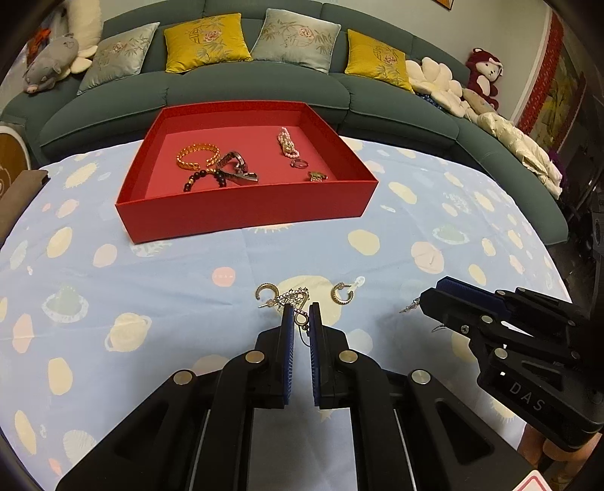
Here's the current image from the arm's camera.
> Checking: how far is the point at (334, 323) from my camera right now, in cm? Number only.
17.1
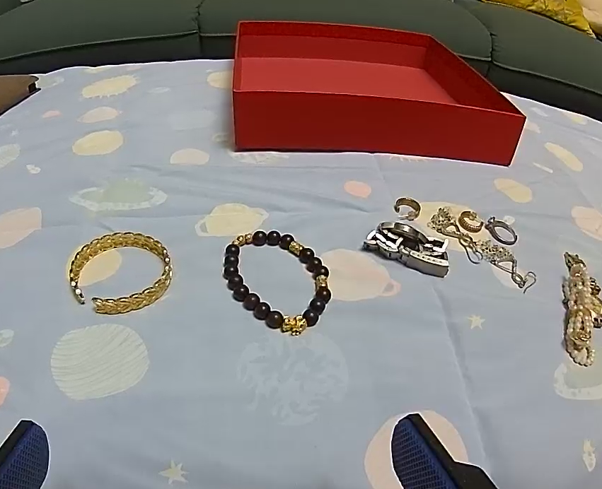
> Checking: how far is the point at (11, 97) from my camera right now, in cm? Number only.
41.1
